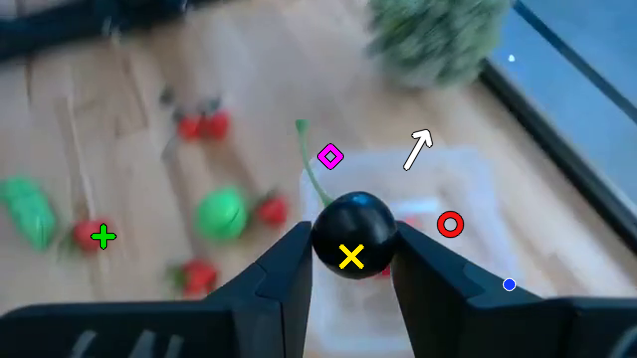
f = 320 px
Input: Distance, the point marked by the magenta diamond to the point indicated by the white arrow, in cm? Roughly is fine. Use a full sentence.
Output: The point indicated by the white arrow lies at a distance from the point marked by the magenta diamond of about 12 cm.
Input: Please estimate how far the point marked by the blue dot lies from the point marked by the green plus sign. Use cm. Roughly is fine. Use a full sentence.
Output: Taking depth into account, the point marked by the blue dot and the point marked by the green plus sign are 37 cm apart.
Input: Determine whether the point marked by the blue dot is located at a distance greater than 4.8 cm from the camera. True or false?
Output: True
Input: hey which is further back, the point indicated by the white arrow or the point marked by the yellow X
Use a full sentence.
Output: When the point indicated by the white arrow and the point marked by the yellow X are compared by camera distance, the farther is the point indicated by the white arrow.
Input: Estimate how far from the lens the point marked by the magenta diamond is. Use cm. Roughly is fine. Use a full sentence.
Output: The photo places the point marked by the magenta diamond at a depth of 38 cm.
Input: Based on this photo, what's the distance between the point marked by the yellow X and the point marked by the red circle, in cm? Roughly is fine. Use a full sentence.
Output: The segment joining the point marked by the yellow X and the point marked by the red circle has a length of 28 cm.
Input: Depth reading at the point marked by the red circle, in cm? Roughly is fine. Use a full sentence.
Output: In this image, the depth of the point marked by the red circle is roughly 34 cm.
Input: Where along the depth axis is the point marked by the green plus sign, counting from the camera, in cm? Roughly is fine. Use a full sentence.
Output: In this image, the depth of the point marked by the green plus sign is roughly 32 cm.
